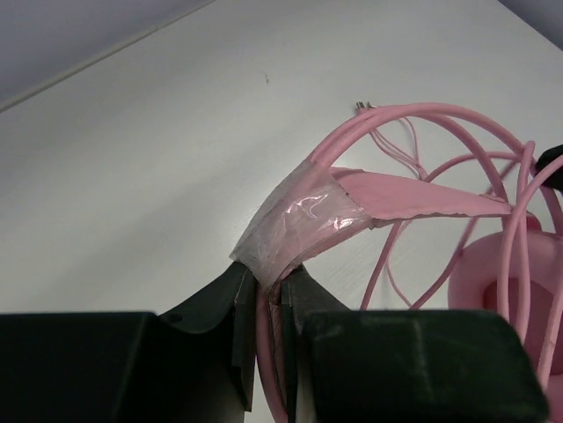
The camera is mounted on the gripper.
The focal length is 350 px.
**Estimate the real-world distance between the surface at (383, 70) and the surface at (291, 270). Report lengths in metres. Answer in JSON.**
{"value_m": 0.544}

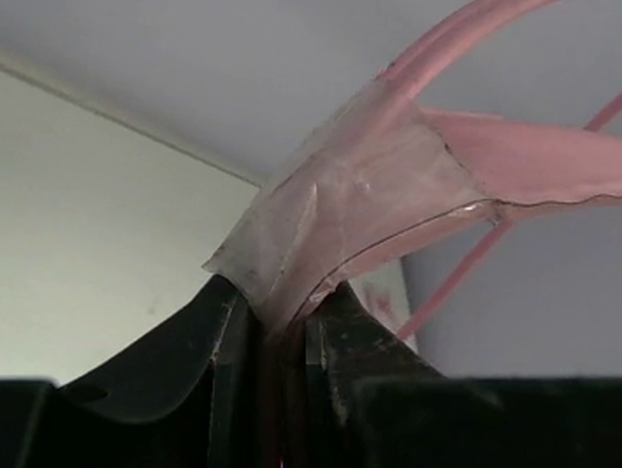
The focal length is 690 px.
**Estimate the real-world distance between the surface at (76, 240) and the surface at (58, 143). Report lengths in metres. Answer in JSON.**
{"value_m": 0.095}

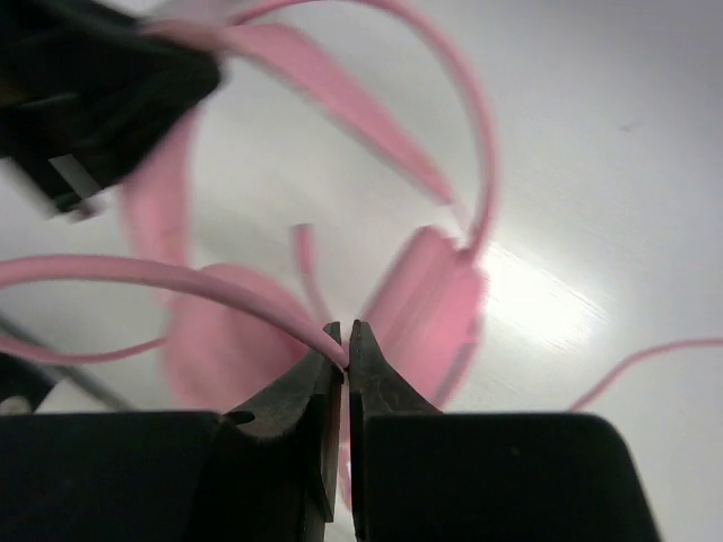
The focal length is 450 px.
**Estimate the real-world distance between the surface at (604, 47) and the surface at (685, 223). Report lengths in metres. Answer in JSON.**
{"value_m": 0.204}

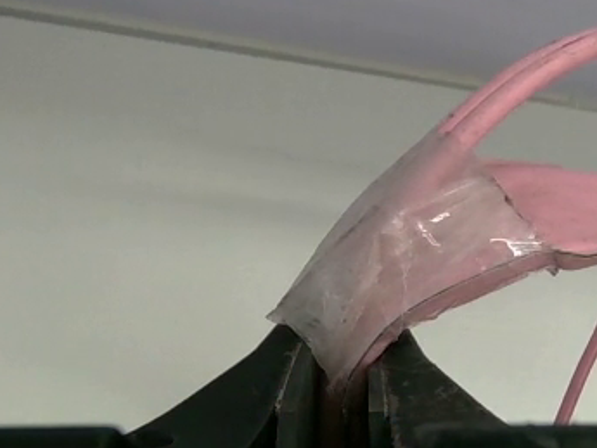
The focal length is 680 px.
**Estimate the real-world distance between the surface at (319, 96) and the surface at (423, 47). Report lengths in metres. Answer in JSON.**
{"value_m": 0.102}

